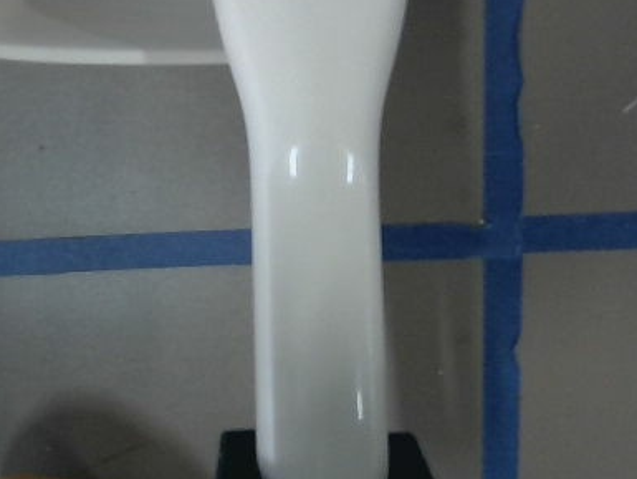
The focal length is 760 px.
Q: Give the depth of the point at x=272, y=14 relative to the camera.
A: 12.5 centimeters
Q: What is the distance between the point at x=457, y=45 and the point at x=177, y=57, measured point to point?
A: 6.8 centimeters
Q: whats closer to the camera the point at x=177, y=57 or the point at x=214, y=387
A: the point at x=177, y=57
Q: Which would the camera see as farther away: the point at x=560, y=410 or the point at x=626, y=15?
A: the point at x=560, y=410
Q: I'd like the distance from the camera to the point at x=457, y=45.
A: 18.7 centimeters
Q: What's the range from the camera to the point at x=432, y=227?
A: 20.1 centimeters
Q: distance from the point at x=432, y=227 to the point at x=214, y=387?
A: 7.6 centimeters
